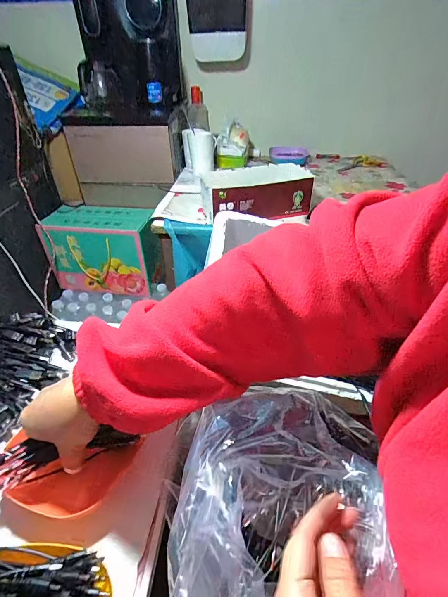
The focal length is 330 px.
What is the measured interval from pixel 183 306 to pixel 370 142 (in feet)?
4.062

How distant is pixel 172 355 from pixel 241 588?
0.194 meters

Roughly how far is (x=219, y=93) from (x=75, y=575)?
1357 millimetres

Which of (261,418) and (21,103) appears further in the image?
(21,103)

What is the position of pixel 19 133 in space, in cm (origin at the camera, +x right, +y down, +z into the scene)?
(-55.0, -44.3, 89.6)

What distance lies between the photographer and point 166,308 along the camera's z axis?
295mm

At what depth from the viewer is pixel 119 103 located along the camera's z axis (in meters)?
1.027

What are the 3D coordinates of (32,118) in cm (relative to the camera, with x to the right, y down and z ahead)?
(-53.5, -50.5, 93.1)

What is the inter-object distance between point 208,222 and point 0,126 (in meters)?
0.601

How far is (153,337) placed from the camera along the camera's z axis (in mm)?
278

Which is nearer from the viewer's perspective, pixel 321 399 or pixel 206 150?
pixel 321 399

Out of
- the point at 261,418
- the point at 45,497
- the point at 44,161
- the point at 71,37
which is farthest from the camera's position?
the point at 71,37

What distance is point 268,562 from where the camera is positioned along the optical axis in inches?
11.16

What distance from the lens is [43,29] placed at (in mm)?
1100

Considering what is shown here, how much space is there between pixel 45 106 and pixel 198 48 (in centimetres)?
49.7

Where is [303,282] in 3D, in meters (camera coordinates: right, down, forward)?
(0.064, -0.013, 0.269)

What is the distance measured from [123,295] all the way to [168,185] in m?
0.387

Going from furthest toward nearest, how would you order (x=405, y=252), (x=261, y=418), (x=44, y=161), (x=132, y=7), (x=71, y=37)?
1. (x=71, y=37)
2. (x=44, y=161)
3. (x=132, y=7)
4. (x=261, y=418)
5. (x=405, y=252)

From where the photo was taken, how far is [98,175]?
1034 millimetres

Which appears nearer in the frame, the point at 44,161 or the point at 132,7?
the point at 132,7

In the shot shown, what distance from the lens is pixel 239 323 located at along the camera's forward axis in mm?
292

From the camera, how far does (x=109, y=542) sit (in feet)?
1.039

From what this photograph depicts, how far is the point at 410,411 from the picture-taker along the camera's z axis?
0.865ft
